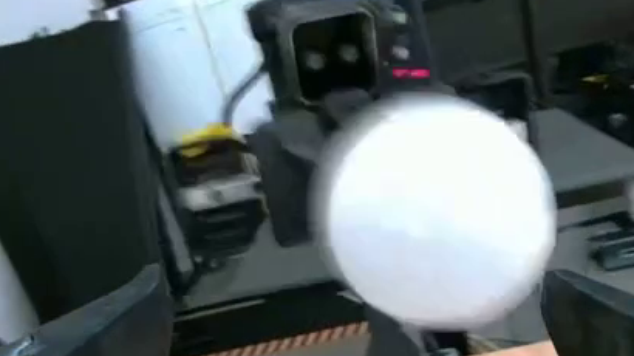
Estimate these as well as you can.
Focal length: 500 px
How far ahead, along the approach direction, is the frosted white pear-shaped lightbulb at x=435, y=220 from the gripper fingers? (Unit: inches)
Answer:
1.0
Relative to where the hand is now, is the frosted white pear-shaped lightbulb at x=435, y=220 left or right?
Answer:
right
